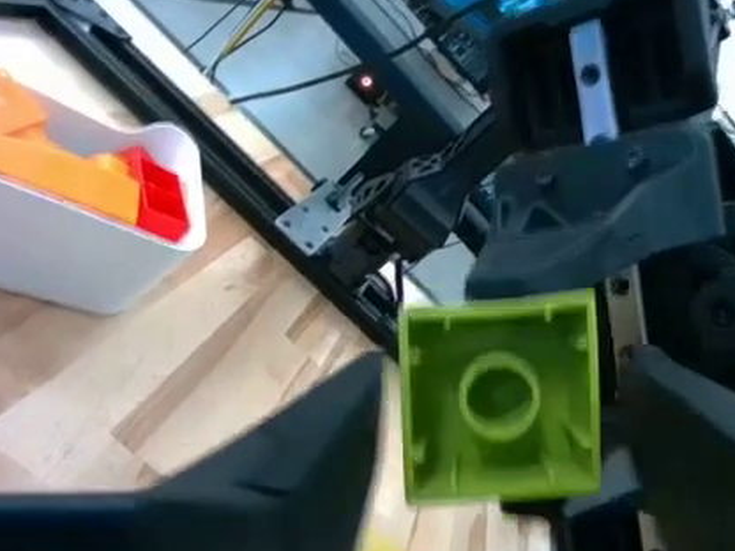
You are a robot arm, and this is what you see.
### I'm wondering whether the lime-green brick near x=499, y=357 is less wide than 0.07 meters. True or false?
true

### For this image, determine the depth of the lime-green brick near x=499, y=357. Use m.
0.103 meters

